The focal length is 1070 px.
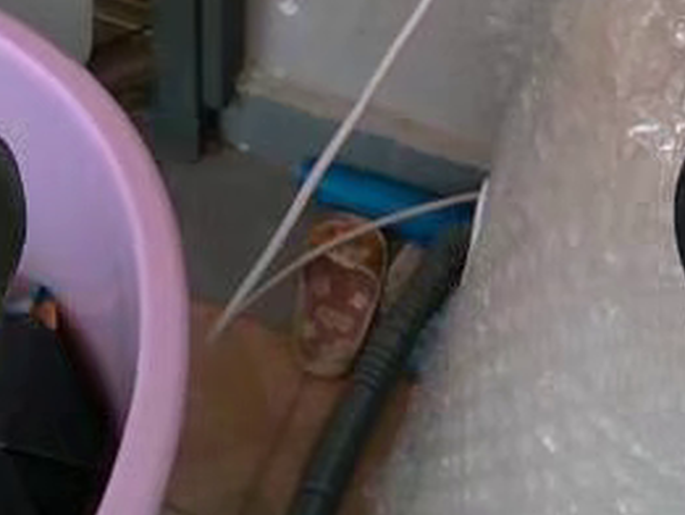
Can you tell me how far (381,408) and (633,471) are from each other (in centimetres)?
68.2

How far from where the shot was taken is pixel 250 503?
915 mm

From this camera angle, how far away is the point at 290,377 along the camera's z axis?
0.964 meters

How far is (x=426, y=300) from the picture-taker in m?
0.946

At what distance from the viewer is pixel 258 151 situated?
105.5 centimetres

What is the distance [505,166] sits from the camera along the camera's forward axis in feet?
0.813

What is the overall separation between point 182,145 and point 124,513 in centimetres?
82.9

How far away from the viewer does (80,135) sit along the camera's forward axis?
0.337m

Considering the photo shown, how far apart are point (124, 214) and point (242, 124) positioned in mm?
723

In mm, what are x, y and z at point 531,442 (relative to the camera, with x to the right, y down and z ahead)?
(46, 44, 270)

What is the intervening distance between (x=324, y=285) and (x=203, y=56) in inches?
9.34

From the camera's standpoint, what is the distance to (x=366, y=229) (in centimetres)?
97.5

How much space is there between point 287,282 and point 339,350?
8.6cm

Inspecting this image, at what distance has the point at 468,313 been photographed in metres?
0.279

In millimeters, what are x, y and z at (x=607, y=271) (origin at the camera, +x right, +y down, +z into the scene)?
(53, 2, 219)

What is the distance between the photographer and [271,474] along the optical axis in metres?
0.925

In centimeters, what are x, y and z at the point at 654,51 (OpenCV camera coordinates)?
(5.4, -3.6, 18.4)
